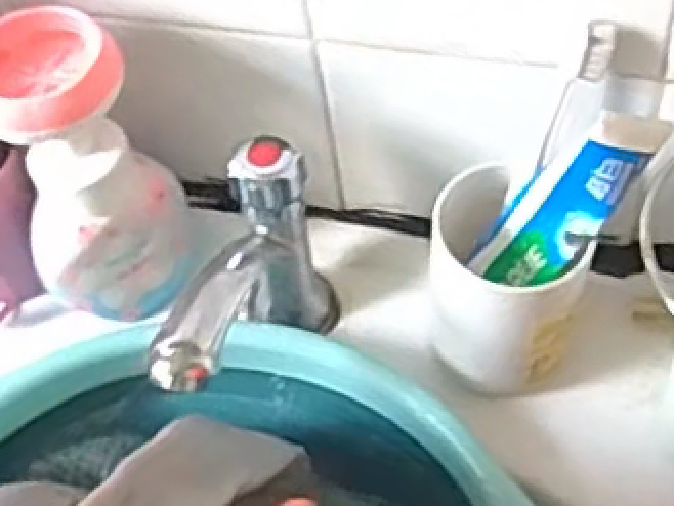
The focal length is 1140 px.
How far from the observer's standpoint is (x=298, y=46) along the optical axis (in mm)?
518

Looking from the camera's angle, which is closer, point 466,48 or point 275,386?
point 466,48

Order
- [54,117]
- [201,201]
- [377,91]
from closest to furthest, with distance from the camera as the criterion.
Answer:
[54,117] → [377,91] → [201,201]

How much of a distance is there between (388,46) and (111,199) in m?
0.148

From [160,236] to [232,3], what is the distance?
0.445 ft

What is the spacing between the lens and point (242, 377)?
0.572 meters

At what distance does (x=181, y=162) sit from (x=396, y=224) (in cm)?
12.1

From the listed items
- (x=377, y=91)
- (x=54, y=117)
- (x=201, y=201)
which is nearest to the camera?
(x=54, y=117)

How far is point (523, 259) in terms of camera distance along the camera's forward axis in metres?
0.529

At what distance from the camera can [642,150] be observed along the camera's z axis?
0.468 m

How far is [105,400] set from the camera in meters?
0.581

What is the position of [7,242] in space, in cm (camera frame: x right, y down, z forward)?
(-16.1, -0.5, 57.4)

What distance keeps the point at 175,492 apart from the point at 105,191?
20.4cm

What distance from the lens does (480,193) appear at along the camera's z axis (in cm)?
53.1

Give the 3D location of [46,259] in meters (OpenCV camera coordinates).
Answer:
(-0.140, 0.003, 0.563)

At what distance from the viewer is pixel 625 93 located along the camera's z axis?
19.43 inches

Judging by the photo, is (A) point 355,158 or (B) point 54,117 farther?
(A) point 355,158

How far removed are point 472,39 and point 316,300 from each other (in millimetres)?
169

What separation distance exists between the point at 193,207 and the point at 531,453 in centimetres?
21.9

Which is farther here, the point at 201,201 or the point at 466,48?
the point at 201,201

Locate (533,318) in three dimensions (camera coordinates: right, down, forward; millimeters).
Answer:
(88, 29, 508)

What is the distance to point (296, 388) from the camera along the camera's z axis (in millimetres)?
569

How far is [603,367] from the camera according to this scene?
570 mm
